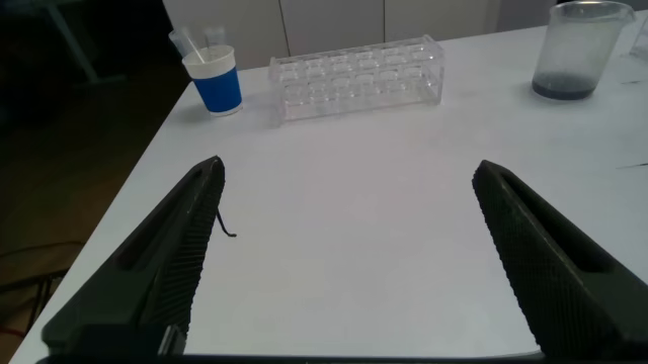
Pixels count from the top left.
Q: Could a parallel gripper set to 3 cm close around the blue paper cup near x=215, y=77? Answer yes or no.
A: No.
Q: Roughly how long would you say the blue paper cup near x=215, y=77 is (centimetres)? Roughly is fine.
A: 10 cm.
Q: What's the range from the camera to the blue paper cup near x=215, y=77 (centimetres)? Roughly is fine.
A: 48 cm.
